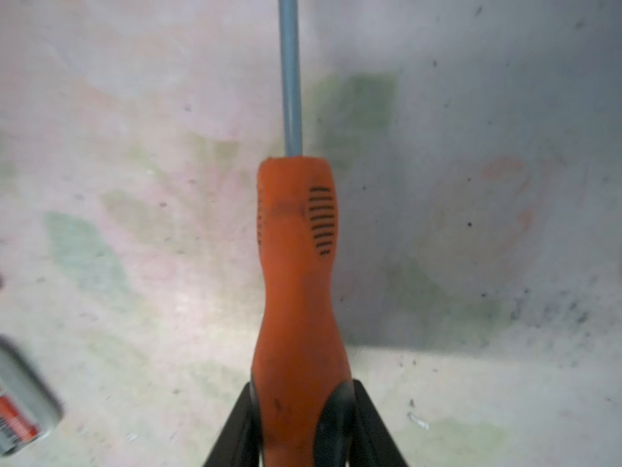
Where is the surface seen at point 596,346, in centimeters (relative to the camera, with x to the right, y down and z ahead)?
(10.8, 4.0, 10.3)

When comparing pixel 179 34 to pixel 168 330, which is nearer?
pixel 179 34

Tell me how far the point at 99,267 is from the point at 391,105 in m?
0.14

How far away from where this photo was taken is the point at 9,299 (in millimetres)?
123

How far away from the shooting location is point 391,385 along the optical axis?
11.4 centimetres

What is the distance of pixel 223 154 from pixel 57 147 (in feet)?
0.23

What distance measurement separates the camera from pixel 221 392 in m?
0.12

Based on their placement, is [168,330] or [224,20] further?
[168,330]

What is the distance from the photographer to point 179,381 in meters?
0.12

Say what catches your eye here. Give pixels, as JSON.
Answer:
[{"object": "orange-handled screwdriver", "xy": [296, 263]}]

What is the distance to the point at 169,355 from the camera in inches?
4.79

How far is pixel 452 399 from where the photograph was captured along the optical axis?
113mm

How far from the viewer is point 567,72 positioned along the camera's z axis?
84 millimetres

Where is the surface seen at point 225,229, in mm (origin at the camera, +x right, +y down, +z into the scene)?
(-35, -1, 105)

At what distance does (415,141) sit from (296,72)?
0.04 m

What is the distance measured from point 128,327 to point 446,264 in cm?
14.3

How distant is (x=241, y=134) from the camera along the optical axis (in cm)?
9.6
